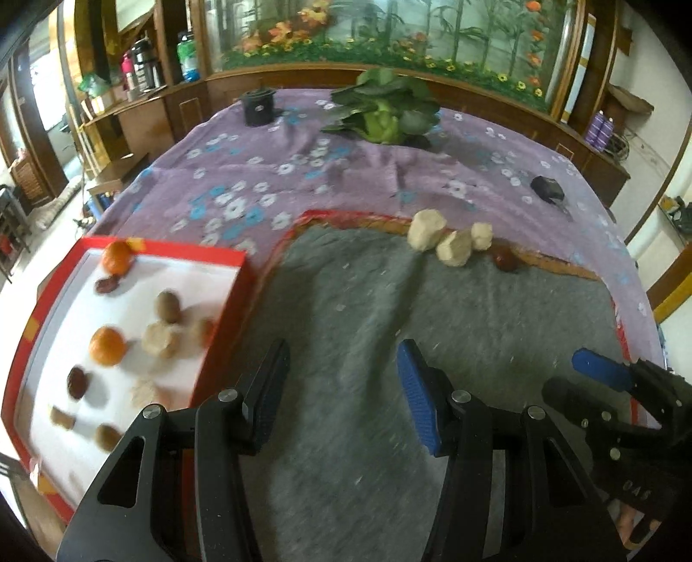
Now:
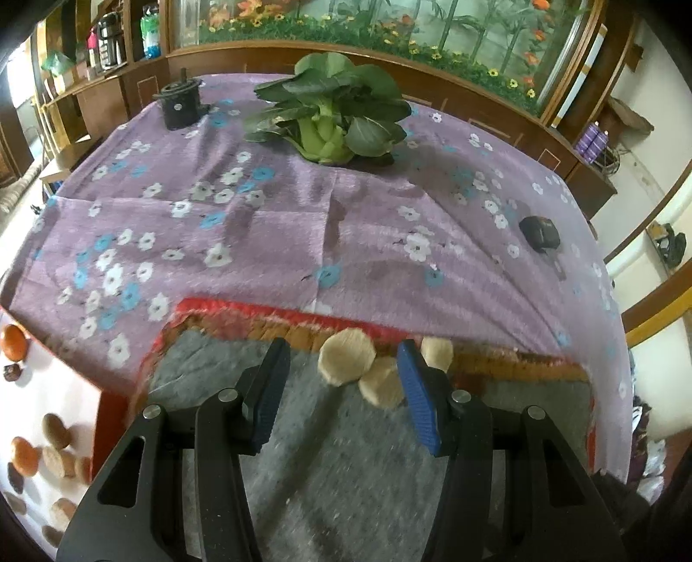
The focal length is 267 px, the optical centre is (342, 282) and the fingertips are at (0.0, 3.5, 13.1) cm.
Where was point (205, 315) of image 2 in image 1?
[325, 217]
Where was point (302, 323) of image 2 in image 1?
[394, 219]
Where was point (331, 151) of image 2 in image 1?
[389, 135]
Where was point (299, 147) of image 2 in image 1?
[364, 134]
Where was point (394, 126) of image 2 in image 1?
[432, 115]
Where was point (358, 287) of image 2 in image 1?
[425, 204]
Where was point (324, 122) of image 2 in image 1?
[383, 115]
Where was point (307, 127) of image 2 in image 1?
[371, 119]
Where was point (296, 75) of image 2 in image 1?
[360, 84]
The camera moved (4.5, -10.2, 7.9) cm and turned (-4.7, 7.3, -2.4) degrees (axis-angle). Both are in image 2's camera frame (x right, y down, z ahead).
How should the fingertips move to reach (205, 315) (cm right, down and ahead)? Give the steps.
In image 1: (325, 217)
Lens distortion: large, but it has little effect on this depth
With the camera's turn undone = (325, 217) rotated by (4.7, -7.3, 2.4) degrees = (293, 191)
Disparity in y = 191 - 315 = -124 px
Pixels from centre = 191 - 282 = -91 px
Depth = (focal length * move down - pixels from centre * move ahead) / disparity = (267 * (-10.2) - (-91) * 7.9) / (-124) = (-2723.4 - (-718.9)) / (-124) = -2004.5 / (-124) = 16.2 cm
Right of the camera: about -9.3 cm
Down from the camera: about 2.2 cm
Offset = (right, down, depth) - fingertips = (-9.3, 2.2, 16.2) - (0.0, 3.5, 13.1) = (-9.3, -1.3, 3.1) cm
Would the fingertips close on that exact spot? no
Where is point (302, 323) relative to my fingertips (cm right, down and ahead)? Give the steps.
In image 1: (394, 219)
Lens distortion: small
With the camera's turn undone = (394, 219) rotated by (4.7, -7.3, 2.4) degrees = (363, 198)
Disparity in y = 198 - 323 = -125 px
Pixels from centre = 198 - 282 = -84 px
Depth = (focal length * move down - pixels from centre * move ahead) / disparity = (267 * (-10.2) - (-84) * 7.9) / (-125) = (-2723.4 - (-663.6)) / (-125) = -2059.8 / (-125) = 16.5 cm
Right of the camera = (x - centre x) * depth / focal length = (302 - 342) * 16.5 / 267 = -2.5 cm
Down from the camera = (y - centre y) * depth / focal length = (323 - 282) * 16.5 / 267 = 2.5 cm
Offset = (right, down, depth) - fingertips = (-2.5, 2.5, 16.5) - (0.0, 3.5, 13.1) = (-2.5, -1.0, 3.4) cm
Would the fingertips close on that exact spot? no
